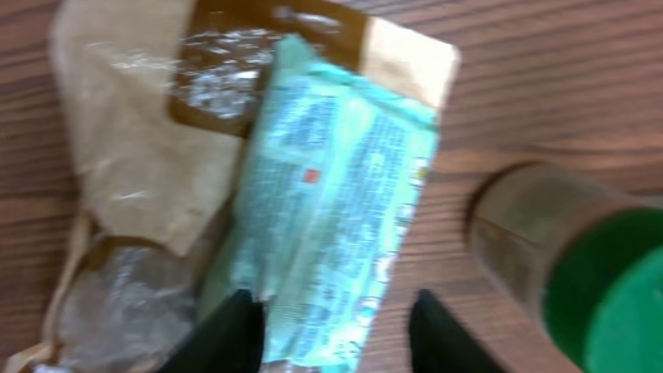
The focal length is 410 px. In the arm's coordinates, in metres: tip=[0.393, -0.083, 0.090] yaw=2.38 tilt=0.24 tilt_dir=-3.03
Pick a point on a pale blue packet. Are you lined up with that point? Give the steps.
Pale blue packet: pixel (344, 137)
Going straight down, the gripper lands at: (297, 222)
Offset right in the picture ≈ 0.018 m
Offset up in the picture ≈ 0.029 m
Picture right, in the arm's axes = (cos(yaw), sin(yaw)) = (cos(2.38), sin(2.38)) = (-0.724, 0.690)
Picture up, in the arm's axes = (-sin(yaw), cos(yaw)) = (-0.690, -0.724)
Move = offset right × picture right + offset up × picture up = 0.018 × (-0.724, 0.690) + 0.029 × (-0.690, -0.724) = (-0.033, -0.009) m
New position = tip + move = (0.393, -0.083) + (-0.033, -0.009) = (0.360, -0.092) m
Length of the move = √((-0.033)² + (-0.009)²) = 0.034 m
Lined up (within 0.02 m)? 0.034 ≥ 0.02, so no
